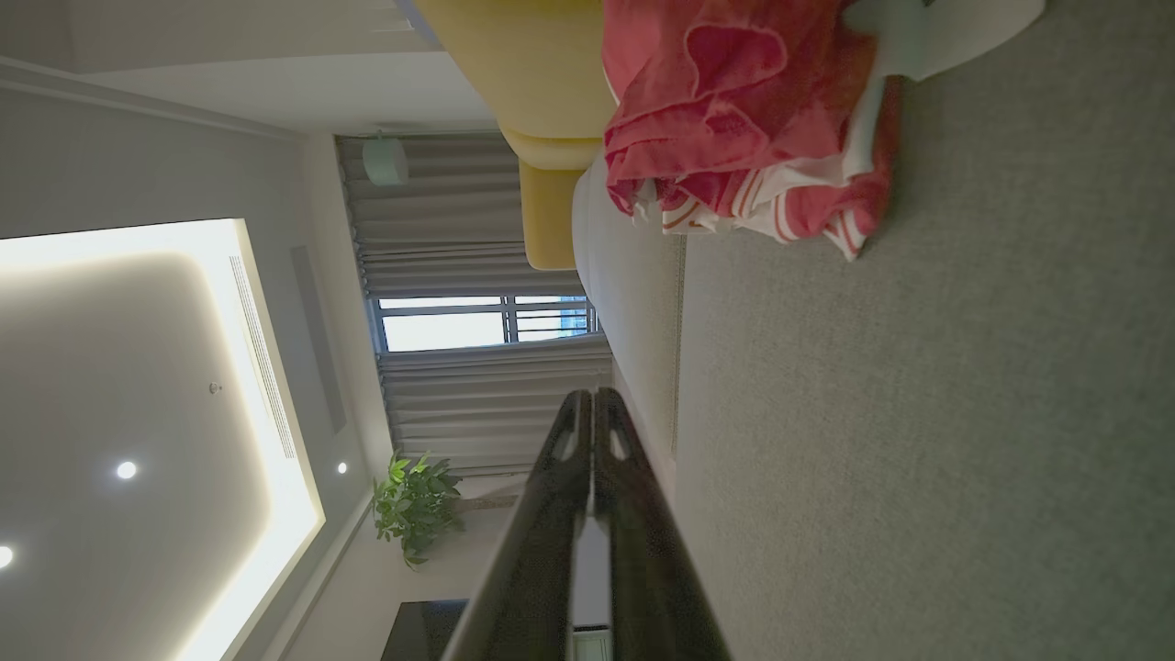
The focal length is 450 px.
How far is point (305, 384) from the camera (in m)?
3.298
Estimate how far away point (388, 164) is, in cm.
288.0
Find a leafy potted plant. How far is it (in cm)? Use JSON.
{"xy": [414, 498], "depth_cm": 337.8}
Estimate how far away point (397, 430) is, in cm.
411.0
